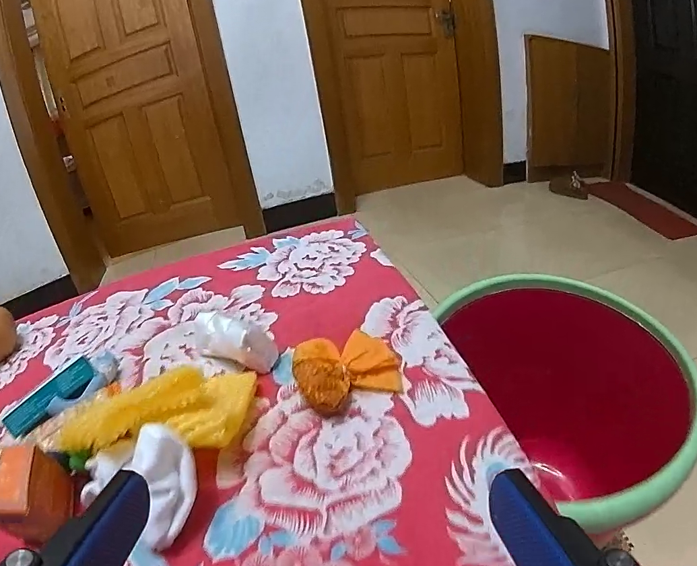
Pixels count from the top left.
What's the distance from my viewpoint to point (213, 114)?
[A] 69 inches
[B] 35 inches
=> [A] 69 inches
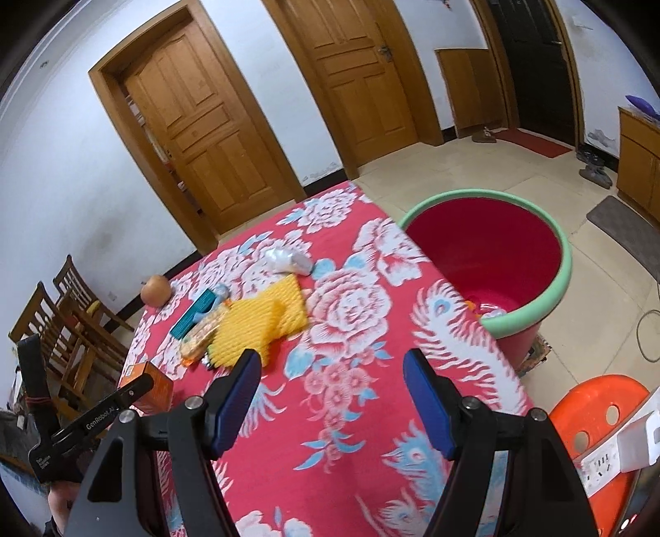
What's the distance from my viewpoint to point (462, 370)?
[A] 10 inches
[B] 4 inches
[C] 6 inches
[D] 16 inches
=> [C] 6 inches
